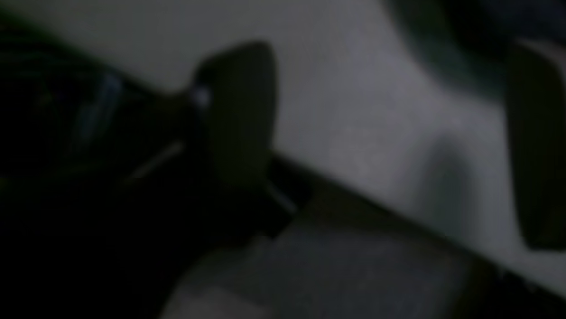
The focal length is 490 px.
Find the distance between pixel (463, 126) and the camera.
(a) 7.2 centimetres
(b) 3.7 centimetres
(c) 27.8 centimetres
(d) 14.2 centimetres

d

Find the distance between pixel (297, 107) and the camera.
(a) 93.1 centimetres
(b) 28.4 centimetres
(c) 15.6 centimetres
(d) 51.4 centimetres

c

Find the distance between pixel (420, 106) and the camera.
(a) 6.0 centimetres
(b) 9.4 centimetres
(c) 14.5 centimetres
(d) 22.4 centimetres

c

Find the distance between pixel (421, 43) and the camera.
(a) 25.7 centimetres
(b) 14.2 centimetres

b

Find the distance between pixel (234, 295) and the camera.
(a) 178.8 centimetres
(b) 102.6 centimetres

b

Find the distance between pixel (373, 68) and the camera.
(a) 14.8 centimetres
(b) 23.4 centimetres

a

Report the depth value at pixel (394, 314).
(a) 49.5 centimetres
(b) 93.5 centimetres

b

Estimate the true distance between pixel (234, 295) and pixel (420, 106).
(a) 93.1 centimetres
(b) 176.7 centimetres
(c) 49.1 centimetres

a

